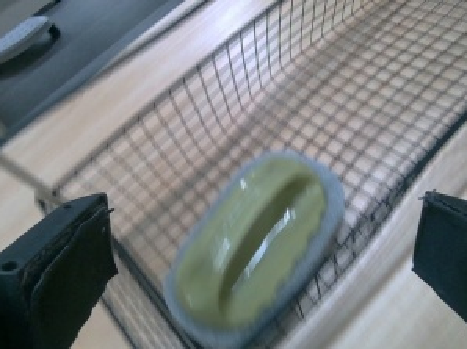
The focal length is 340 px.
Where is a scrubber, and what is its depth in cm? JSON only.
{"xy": [251, 254], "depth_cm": 19.2}
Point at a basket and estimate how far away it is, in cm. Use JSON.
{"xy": [347, 82], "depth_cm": 28.1}
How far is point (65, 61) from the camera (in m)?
1.480
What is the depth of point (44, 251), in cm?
6.5
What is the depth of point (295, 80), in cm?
29.6
